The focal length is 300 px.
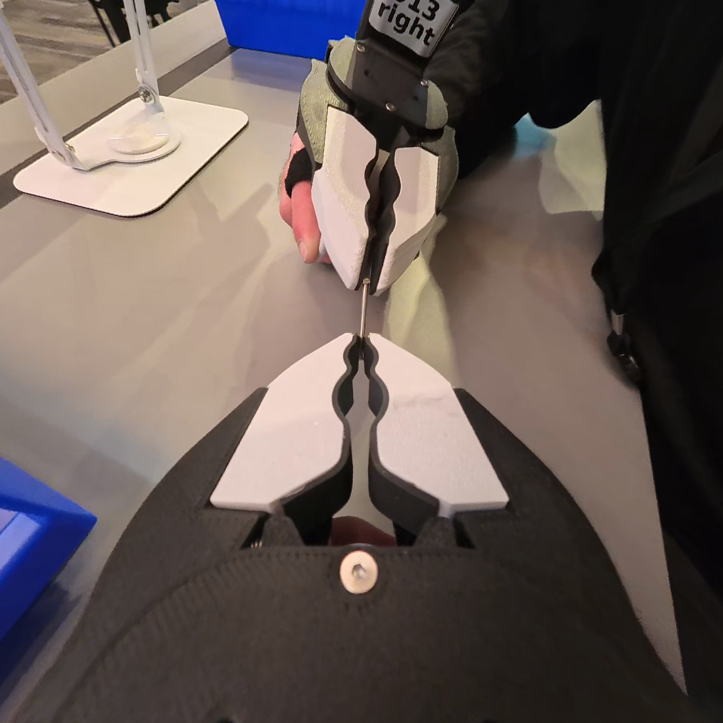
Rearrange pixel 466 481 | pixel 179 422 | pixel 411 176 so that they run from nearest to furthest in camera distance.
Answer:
pixel 466 481
pixel 411 176
pixel 179 422

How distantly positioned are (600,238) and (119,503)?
43.3 centimetres

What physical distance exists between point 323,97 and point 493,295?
0.182 metres

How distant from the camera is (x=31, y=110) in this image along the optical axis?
0.871ft

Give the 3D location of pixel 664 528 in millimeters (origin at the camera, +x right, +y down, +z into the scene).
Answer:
(237, 131, 238)

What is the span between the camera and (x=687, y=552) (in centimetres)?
22.8

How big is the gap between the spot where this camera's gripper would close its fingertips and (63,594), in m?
0.195

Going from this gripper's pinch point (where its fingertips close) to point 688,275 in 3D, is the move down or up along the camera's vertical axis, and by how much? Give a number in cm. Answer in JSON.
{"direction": "up", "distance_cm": 3.8}

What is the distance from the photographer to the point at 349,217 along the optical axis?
0.136m

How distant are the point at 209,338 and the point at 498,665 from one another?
9.24 inches

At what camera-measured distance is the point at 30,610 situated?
0.147m

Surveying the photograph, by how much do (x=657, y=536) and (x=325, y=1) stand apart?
69.5 centimetres

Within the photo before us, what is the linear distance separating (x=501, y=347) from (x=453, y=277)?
75 millimetres

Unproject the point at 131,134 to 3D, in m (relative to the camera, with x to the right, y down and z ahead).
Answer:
(-0.261, -0.257, 0.345)

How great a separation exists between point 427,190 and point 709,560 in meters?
0.318

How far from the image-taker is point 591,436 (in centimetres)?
19.5

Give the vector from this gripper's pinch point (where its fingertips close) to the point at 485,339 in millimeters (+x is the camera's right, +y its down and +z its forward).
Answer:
(94, -6, 88)

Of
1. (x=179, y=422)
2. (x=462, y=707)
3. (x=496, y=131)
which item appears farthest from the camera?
(x=496, y=131)

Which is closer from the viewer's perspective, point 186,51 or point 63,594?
point 63,594

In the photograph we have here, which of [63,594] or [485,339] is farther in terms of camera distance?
[485,339]

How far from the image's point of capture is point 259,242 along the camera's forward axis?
0.279m

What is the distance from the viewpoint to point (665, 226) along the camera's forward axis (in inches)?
6.79

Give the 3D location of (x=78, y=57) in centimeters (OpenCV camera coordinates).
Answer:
(-224.7, -241.7, 240.8)

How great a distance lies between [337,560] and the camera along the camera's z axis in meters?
0.051

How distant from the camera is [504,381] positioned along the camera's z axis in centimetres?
21.4

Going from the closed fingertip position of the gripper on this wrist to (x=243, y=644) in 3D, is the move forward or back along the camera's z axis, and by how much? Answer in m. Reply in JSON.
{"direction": "back", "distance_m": 0.101}

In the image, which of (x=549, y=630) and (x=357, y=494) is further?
(x=357, y=494)
